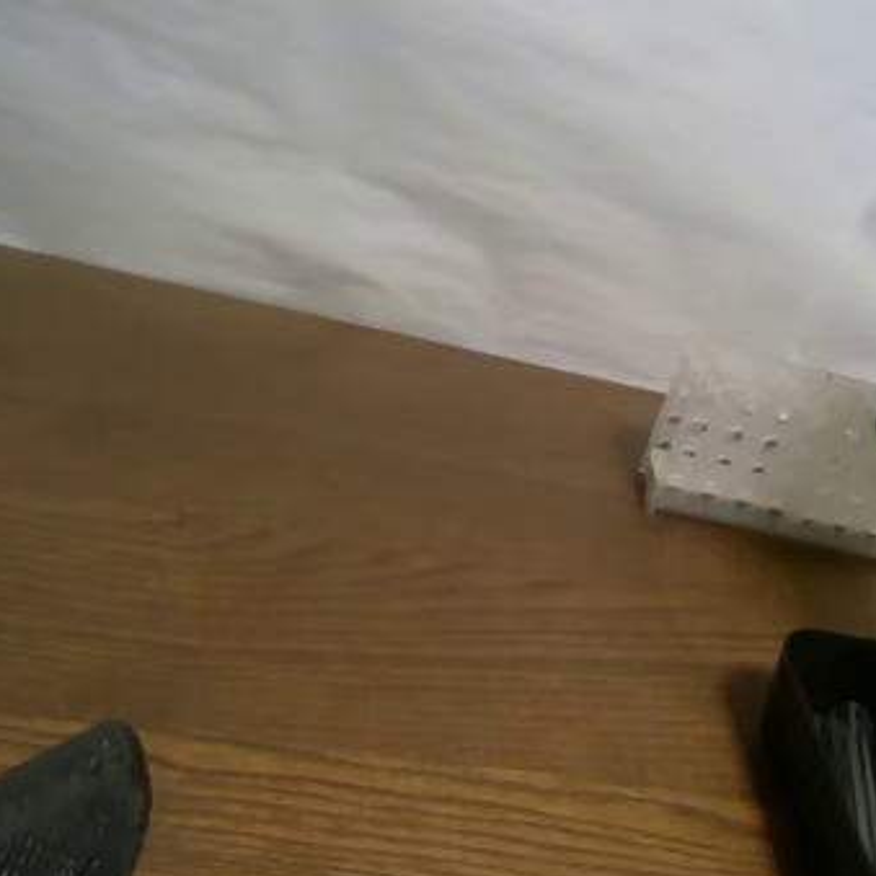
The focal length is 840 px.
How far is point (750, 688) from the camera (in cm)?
39.8
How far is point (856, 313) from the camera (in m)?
0.648
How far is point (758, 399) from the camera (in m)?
0.484
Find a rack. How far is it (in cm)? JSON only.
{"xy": [776, 463], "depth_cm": 50.4}
